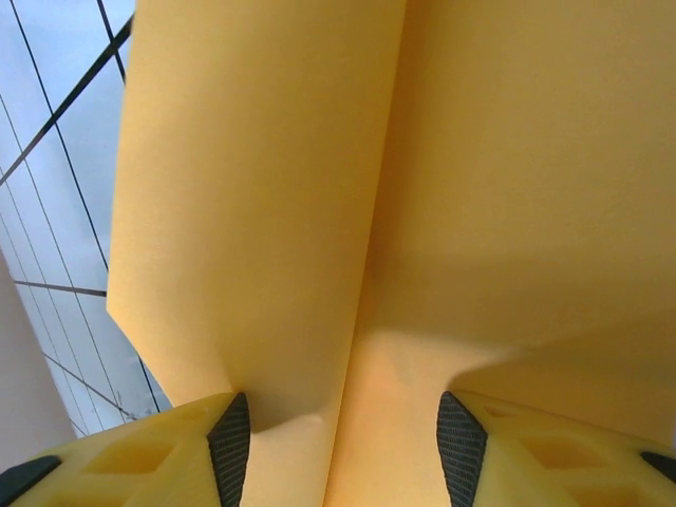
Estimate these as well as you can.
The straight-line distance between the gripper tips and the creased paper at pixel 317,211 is 4cm.
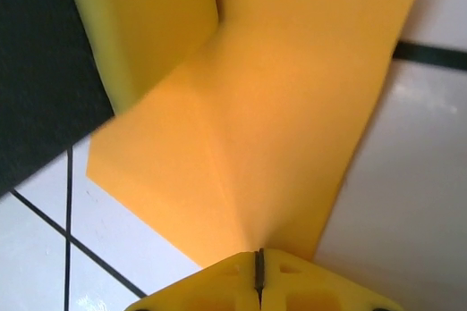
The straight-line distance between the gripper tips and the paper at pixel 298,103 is 5cm.
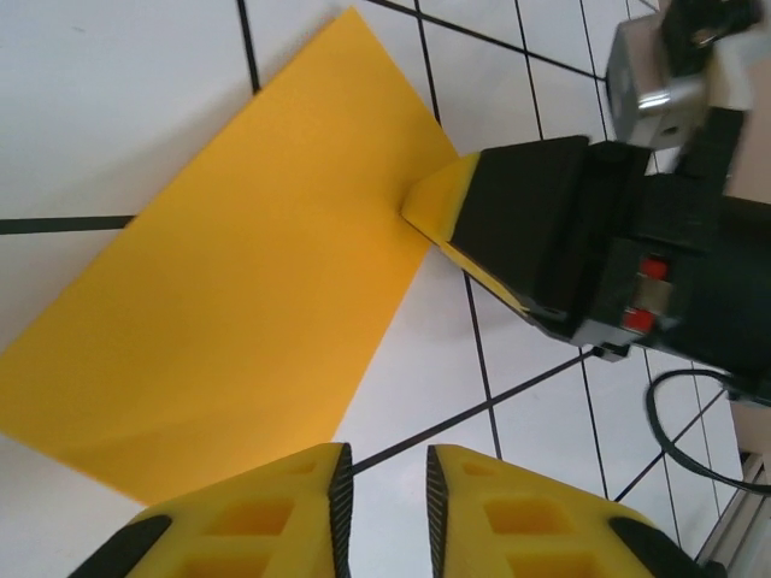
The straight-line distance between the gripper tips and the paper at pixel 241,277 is 9cm.
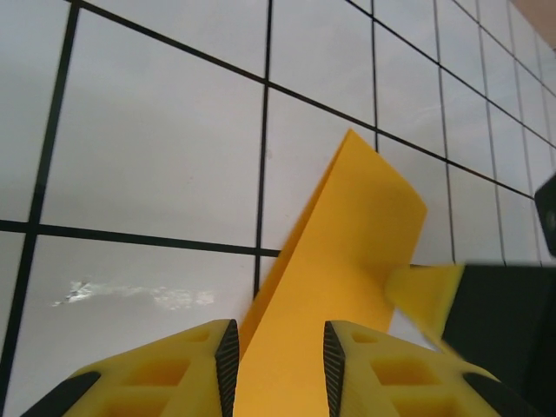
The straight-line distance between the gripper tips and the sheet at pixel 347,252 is 13cm.
